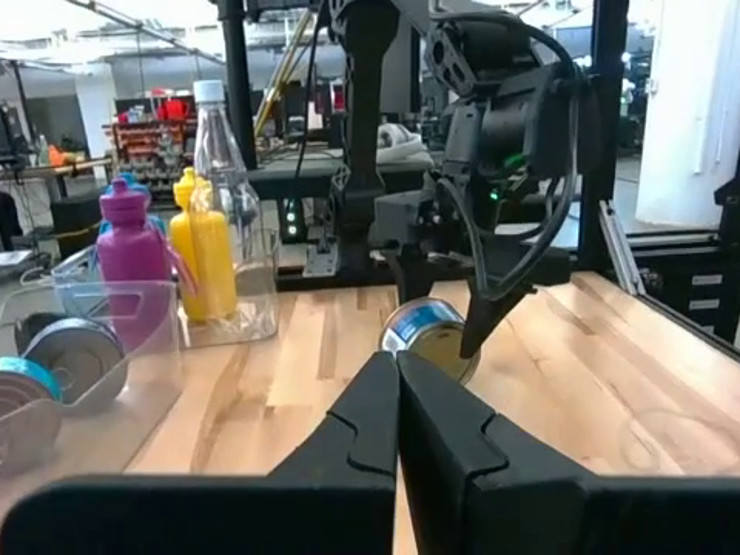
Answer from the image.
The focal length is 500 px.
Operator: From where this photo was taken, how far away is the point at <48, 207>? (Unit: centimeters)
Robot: 466.1 cm
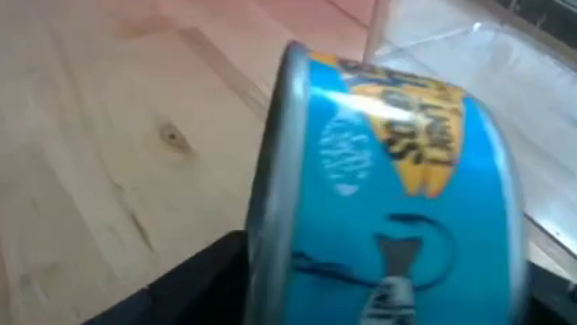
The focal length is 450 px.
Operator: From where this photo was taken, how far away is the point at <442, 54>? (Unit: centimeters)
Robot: 25.6 cm
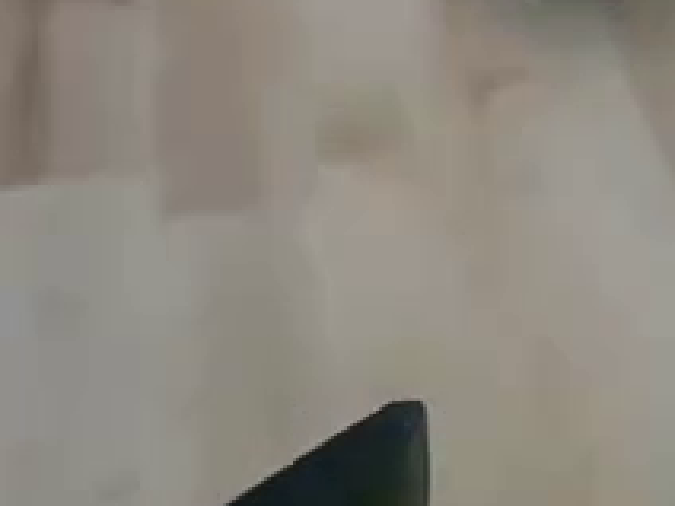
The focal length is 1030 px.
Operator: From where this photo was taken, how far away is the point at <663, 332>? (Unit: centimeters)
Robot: 24.3 cm
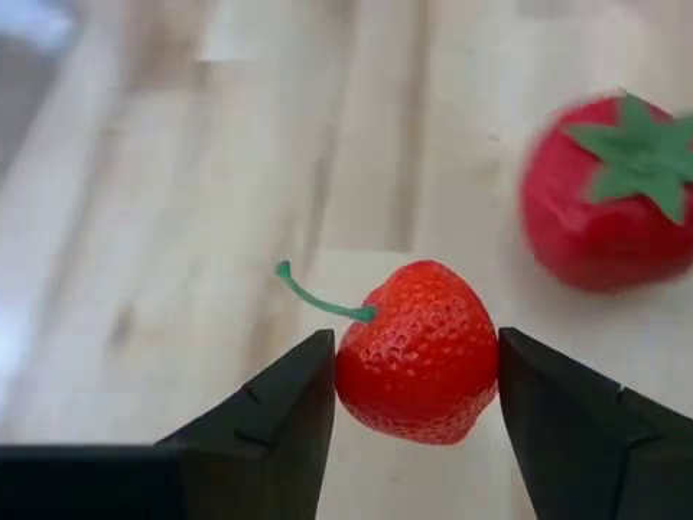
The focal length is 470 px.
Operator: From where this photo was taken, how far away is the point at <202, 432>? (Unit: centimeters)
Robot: 6.1 cm
